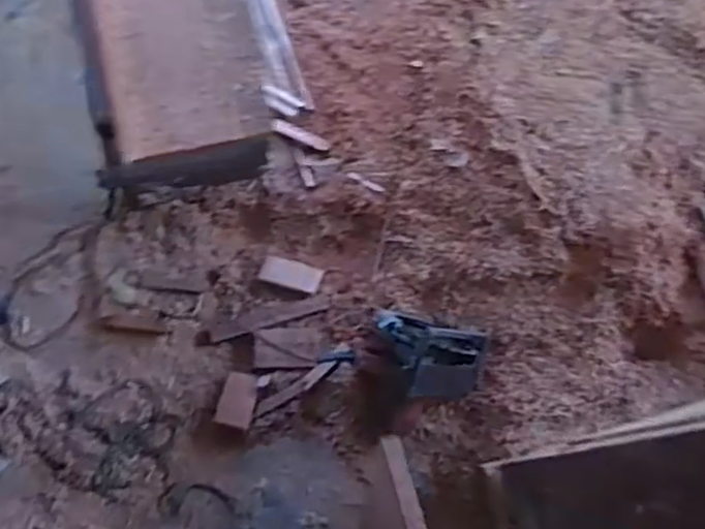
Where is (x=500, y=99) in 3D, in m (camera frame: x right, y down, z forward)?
(0.311, -0.346, 1.513)

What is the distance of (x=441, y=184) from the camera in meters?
1.516

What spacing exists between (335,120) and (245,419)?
694 mm

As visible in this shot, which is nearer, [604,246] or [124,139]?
[124,139]

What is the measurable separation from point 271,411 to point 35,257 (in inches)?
26.48

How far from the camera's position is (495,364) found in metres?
1.520

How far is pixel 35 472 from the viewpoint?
1485mm

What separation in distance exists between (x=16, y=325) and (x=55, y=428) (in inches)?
10.17

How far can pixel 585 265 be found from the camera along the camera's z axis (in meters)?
1.466

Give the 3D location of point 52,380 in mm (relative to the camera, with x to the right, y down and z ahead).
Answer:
(-657, 254, 1579)

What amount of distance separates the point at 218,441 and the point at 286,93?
80.5 cm

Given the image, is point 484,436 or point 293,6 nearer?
point 484,436

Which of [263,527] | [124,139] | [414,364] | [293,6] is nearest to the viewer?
[124,139]

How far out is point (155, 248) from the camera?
1677 millimetres

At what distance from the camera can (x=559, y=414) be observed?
1422mm

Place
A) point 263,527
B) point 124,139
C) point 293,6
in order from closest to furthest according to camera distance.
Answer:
point 124,139 < point 263,527 < point 293,6

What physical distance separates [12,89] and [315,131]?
0.793 meters

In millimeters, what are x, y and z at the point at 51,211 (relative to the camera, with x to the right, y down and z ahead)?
(-724, -128, 1735)

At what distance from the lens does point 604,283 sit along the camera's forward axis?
59.42 inches

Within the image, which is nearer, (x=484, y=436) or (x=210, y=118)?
(x=210, y=118)

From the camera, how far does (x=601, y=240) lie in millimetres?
1450

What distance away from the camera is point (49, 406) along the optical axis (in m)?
1.541

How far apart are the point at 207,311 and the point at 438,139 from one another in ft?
2.065
